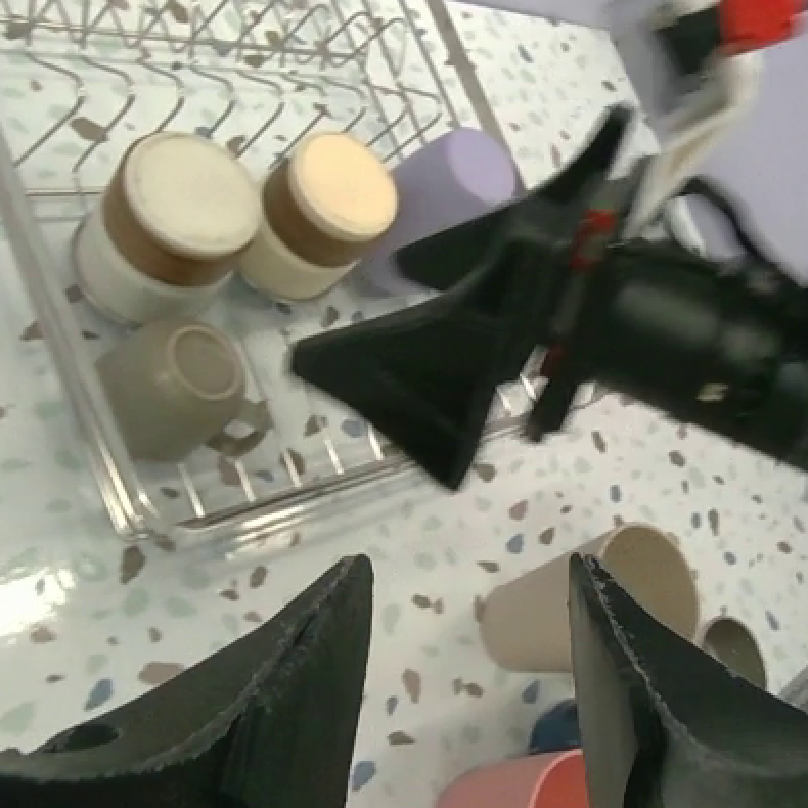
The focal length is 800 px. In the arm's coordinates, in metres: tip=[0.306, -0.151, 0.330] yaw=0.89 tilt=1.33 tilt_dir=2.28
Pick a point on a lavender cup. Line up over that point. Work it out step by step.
Lavender cup: pixel (442, 176)
Going straight down, the gripper lands at: (110, 705)
Error right in the picture ≈ 0.103 m
Error up in the picture ≈ 0.293 m
Picture right, in the arm's axes = (cos(yaw), sin(yaw)) = (cos(0.89), sin(0.89)) = (0.629, 0.777)
Picture up, in the arm's axes = (-sin(yaw), cos(yaw)) = (-0.777, 0.629)
Move = error right * picture right + error up * picture up = 0.103 * (0.629, 0.777) + 0.293 * (-0.777, 0.629) = (-0.163, 0.264) m
Target = tip + move = (0.306, -0.151) + (-0.163, 0.264) = (0.143, 0.113) m
Length of the move = sqrt((-0.163)^2 + 0.264^2) = 0.310 m
Already lined up (within 0.02 m)? 0.310 >= 0.02, so no
